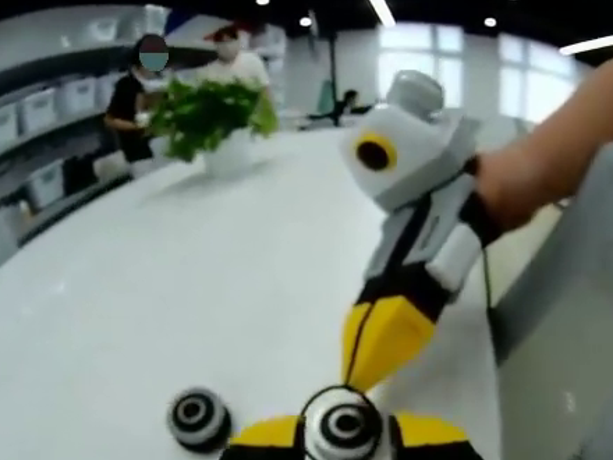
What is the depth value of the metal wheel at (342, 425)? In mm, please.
about 135 millimeters

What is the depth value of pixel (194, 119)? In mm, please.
about 684 millimeters

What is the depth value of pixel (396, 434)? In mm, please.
about 80 millimeters

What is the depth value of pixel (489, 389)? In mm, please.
about 154 millimeters

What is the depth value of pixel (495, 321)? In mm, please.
about 222 millimeters

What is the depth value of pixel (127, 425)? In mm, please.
about 154 millimeters

